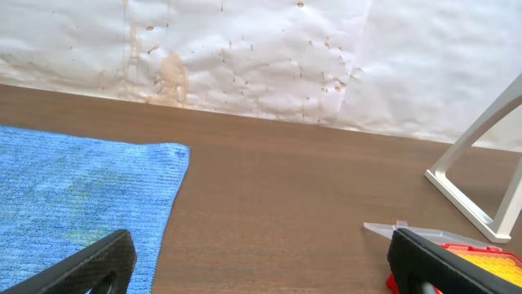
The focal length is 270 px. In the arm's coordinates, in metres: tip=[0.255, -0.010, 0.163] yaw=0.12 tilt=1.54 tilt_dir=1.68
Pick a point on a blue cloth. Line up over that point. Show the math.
Blue cloth: at (87, 187)
Where the gripper would land: below the picture
Gap right in the picture ≈ -0.203 m
Gap up in the picture ≈ 0.192 m
Picture right, in the arm's axes = (cos(yaw), sin(yaw)) = (cos(0.12), sin(0.12)) = (0.993, 0.120)
Picture up, in the arm's axes = (-sin(yaw), cos(yaw)) = (-0.120, 0.993)
Move = gap right · picture right + gap up · picture up = -0.203 · (0.993, 0.120) + 0.192 · (-0.120, 0.993) = (-0.225, 0.166) m
Goal = tip + move = (0.255, -0.010) + (-0.225, 0.166) = (0.030, 0.156) m
Distance to move = √((-0.225)² + 0.166²) = 0.280 m
Lined up before the move (within 0.02 m)? 0.280 ≥ 0.02, so no
